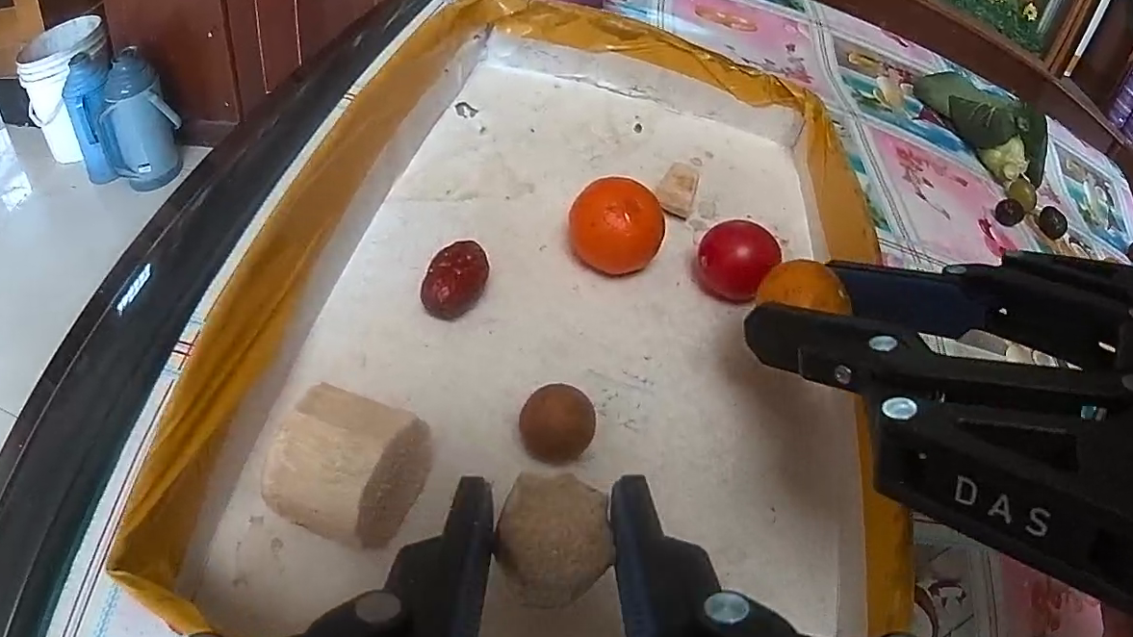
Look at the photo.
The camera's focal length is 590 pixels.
[request] Tell me the distance from the camera to the dark red date-like fruit seen at (458,271). Measure in metres. Answer in JSON.
[reply] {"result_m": 0.188}
[request] Camera distance of the brown round fruit seen at (559,415)? Measure in metres. Answer in JSON.
[reply] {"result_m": 0.157}
[request] What's the actual width across the dark red date-like fruit seen at (458,271)? Measure in metres. Answer in JSON.
[reply] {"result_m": 0.020}
